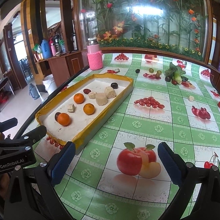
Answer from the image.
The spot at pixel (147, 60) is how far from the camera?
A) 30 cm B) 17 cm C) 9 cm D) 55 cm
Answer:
D)
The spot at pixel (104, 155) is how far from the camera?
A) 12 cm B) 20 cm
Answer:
B)
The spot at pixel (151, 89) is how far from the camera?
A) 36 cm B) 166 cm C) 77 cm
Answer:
A)
